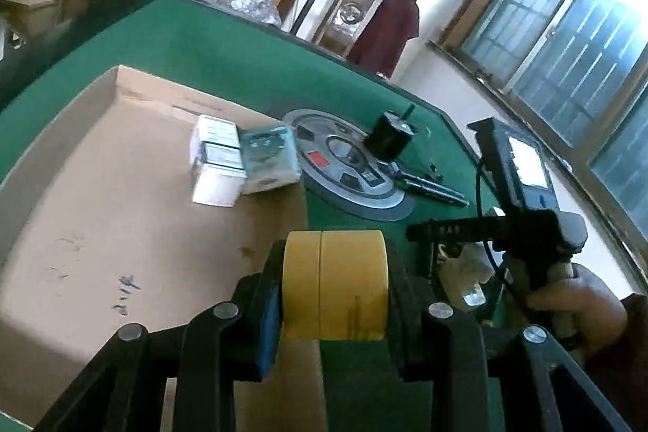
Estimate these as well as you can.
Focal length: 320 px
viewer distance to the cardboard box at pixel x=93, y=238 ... 6.4 in
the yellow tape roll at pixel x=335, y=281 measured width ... 1.3 in
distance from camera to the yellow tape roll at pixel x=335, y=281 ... 3.7 in
